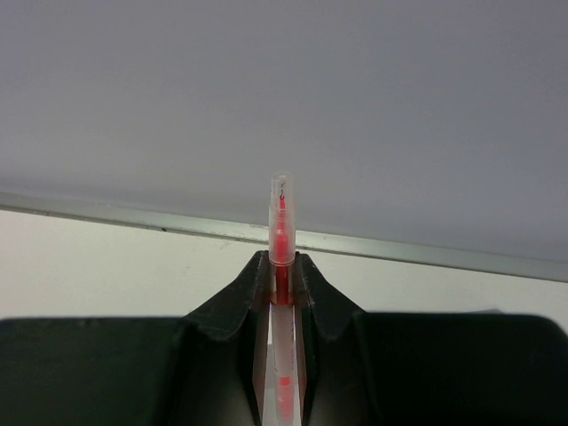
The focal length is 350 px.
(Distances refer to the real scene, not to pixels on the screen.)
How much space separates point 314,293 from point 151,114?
261 millimetres

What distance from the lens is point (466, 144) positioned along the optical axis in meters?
0.251

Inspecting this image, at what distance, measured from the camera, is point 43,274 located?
42.2 centimetres

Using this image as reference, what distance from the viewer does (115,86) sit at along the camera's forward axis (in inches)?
11.02

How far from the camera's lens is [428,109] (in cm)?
23.3

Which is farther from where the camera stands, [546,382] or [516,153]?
[516,153]

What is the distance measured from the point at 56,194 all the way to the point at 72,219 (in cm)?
6.1

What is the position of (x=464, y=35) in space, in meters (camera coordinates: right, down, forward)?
(0.099, -0.095, 0.186)

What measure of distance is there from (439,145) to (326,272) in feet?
0.564

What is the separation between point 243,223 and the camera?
0.428 m

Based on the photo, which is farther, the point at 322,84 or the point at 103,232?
the point at 103,232

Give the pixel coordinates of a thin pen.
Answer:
(281, 217)

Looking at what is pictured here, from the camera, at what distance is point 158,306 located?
0.375m

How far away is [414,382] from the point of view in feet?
0.097

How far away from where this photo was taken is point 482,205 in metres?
0.307

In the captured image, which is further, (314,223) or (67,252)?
(67,252)

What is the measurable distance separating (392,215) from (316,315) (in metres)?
0.291

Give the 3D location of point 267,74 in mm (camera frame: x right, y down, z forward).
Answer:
(-9, -93, 238)
